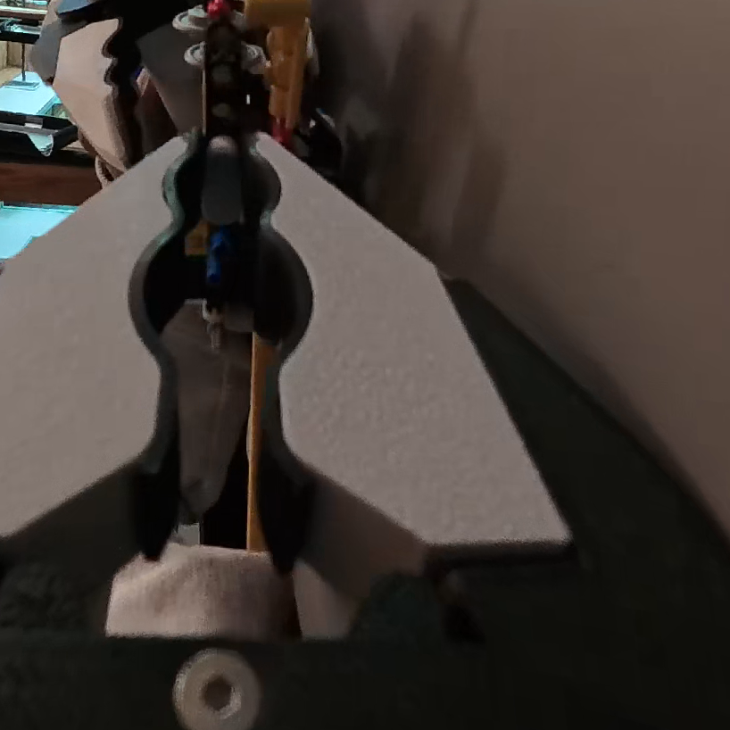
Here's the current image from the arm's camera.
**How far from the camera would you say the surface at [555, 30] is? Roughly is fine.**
about 4 inches

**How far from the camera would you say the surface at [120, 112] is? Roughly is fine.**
about 7 inches

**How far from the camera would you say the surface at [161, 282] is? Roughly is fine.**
about 4 inches

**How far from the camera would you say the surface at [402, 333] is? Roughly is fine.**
about 4 inches

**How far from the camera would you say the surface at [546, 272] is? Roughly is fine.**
about 4 inches

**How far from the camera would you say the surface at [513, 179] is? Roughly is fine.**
about 5 inches

